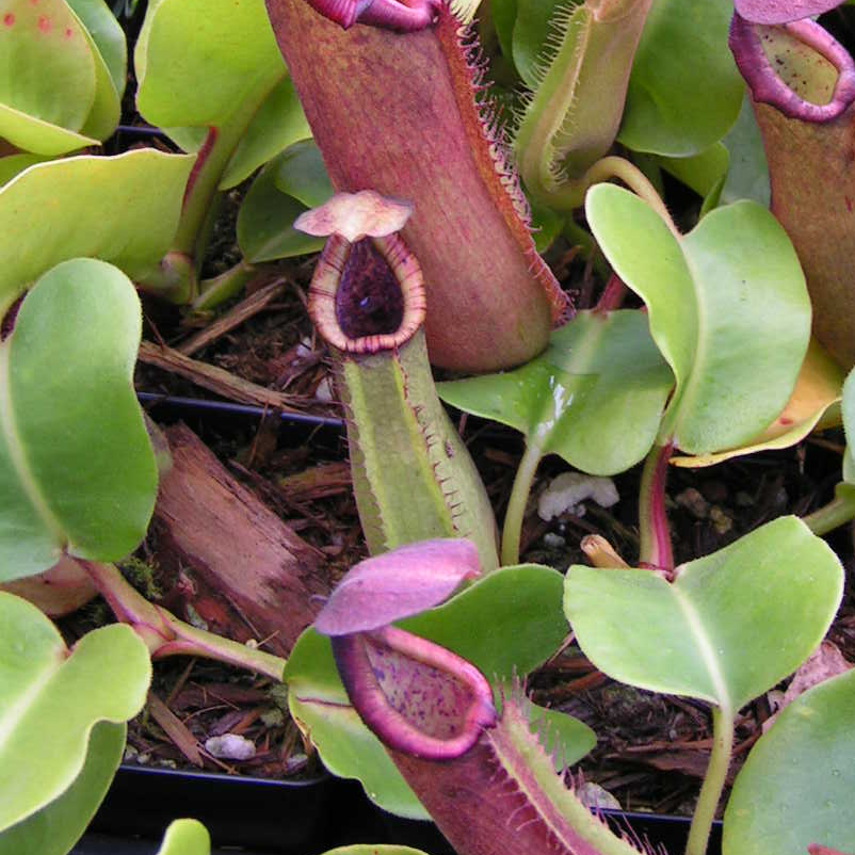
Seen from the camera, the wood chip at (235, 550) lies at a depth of 453 mm.
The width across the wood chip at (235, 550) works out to 25 mm.
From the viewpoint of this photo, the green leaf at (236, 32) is 433 mm away.
